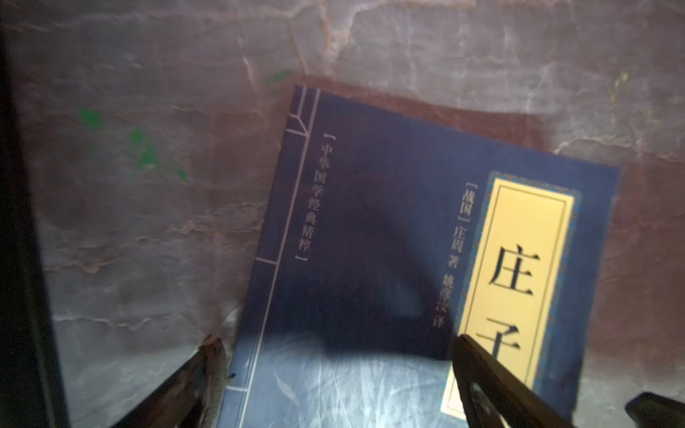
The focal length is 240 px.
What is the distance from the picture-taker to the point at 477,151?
10.4cm

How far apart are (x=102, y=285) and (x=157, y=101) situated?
74mm

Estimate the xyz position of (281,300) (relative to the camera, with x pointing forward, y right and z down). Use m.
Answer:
(0.104, -0.025, 0.036)

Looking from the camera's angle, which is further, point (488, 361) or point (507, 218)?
point (507, 218)

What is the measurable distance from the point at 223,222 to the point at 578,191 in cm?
15.1

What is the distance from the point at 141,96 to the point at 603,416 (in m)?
0.27

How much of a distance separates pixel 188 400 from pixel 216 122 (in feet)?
0.30

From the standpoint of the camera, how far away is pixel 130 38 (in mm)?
96

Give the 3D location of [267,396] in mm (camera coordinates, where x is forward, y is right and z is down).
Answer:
(104, -31, 74)

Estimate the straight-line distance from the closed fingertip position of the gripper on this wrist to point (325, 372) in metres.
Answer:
0.02

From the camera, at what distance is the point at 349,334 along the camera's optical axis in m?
0.10

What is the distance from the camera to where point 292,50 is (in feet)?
0.34

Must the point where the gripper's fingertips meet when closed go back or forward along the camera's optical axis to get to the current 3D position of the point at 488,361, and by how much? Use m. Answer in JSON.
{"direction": "back", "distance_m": 0.018}

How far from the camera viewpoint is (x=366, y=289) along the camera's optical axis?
10.4cm

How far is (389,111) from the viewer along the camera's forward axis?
107 millimetres

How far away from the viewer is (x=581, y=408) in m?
0.13

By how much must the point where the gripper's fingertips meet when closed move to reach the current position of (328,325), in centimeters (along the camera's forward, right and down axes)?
(0.9, -0.5, -0.5)

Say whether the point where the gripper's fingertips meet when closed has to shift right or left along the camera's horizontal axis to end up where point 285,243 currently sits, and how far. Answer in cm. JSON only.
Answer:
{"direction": "left", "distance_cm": 2.4}

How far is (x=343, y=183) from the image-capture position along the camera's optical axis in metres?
0.10

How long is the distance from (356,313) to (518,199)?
8.2cm

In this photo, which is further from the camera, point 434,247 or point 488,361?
point 434,247

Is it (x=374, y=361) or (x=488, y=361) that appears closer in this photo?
(x=488, y=361)

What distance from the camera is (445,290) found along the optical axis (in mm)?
102

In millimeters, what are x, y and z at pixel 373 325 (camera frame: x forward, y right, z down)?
(103, 15, 46)

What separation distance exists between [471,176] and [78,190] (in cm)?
16.1
